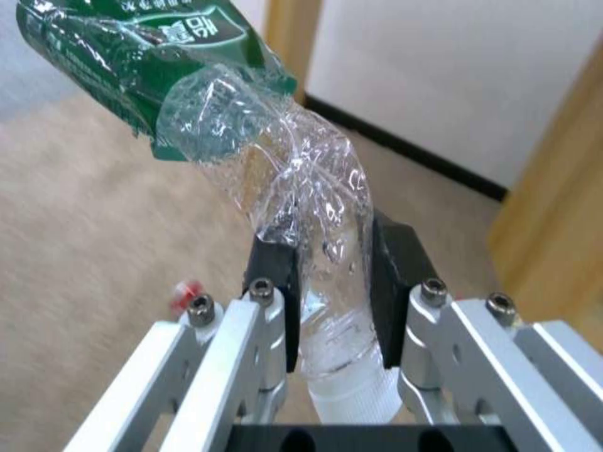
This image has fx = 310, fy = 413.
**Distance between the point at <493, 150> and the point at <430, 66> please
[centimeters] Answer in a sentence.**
The point at <493, 150> and the point at <430, 66> are 33.5 centimeters apart.

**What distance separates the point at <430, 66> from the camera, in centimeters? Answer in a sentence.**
The point at <430, 66> has a depth from the camera of 106.8 centimeters.

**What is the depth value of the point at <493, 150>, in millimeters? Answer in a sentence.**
The point at <493, 150> lies at roughly 1115 millimeters from the camera.

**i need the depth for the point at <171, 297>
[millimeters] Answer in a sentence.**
The estimated depth of the point at <171, 297> from the camera is 516 millimeters.

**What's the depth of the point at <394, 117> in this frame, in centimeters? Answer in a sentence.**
The range from the camera to the point at <394, 117> is 115.8 centimeters.

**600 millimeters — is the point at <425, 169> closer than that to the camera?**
No

